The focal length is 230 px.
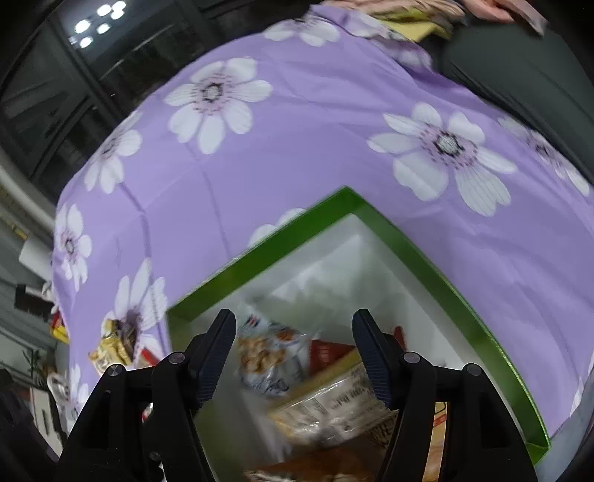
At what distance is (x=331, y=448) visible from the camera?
124 millimetres

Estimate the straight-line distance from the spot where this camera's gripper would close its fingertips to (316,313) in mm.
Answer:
84

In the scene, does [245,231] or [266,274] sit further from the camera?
[245,231]

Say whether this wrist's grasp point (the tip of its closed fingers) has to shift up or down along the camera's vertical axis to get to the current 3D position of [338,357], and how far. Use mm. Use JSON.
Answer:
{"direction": "down", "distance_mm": 43}

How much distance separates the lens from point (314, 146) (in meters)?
0.34

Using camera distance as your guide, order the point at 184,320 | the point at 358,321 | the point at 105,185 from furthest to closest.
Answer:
the point at 105,185 → the point at 184,320 → the point at 358,321

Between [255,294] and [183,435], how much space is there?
185mm

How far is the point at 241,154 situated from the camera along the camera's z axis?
38.5 cm

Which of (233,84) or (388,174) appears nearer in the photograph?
(388,174)

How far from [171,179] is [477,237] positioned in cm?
53.5

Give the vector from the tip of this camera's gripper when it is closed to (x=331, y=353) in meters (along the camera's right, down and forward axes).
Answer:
(0.027, 0.041, 0.036)

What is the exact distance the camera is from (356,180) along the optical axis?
0.910 ft

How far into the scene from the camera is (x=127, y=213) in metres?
0.42

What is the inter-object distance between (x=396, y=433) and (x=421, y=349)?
0.14 m

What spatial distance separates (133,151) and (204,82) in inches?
8.80

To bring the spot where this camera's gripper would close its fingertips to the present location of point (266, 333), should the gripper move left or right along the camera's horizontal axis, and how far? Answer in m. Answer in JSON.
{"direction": "left", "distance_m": 0.023}

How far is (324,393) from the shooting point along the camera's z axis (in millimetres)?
136

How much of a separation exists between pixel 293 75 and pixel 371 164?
28.2 cm

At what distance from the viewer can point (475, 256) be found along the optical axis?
180 millimetres

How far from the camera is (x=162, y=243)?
14.00 inches

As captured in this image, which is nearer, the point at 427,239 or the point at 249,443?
the point at 249,443

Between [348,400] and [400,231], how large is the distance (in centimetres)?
12.0

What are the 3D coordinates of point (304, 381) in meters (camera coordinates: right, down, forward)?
(0.007, 0.102, 0.163)

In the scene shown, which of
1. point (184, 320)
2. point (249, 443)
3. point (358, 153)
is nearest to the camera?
point (249, 443)

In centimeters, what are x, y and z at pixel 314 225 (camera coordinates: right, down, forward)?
(1.7, -2.4, 19.5)

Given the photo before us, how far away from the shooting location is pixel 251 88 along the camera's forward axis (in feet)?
1.25

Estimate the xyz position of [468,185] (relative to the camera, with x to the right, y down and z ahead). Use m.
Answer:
(0.218, -0.086, 0.219)
